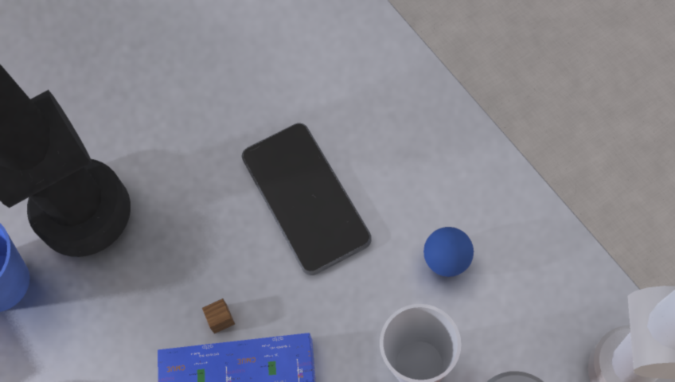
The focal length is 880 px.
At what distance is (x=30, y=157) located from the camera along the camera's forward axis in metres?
0.71

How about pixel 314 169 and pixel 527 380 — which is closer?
pixel 527 380

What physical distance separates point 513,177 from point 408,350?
0.671ft

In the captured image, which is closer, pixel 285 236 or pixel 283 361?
pixel 283 361

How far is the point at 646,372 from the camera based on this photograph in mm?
661

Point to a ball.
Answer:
[448, 251]

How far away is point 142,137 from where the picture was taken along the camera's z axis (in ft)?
3.03

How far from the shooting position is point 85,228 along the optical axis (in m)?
0.85

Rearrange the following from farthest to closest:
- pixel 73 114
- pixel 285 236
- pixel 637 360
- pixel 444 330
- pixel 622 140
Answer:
pixel 622 140, pixel 73 114, pixel 285 236, pixel 444 330, pixel 637 360

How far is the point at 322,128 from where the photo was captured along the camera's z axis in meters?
0.91

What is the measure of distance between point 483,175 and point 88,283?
1.324 ft

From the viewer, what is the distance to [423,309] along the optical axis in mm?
749

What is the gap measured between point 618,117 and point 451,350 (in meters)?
1.02

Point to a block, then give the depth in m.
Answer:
[218, 316], 0.814 m

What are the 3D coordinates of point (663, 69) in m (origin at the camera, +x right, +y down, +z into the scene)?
(0.620, -0.231, 1.673)

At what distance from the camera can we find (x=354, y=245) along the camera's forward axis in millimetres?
847

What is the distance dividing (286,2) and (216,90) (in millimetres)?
131

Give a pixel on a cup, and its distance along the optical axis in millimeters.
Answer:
[420, 344], 807 millimeters

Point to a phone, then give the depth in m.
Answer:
(306, 199), 0.871 m

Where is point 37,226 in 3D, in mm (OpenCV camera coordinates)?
(-290, 34, 851)

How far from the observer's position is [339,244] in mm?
849
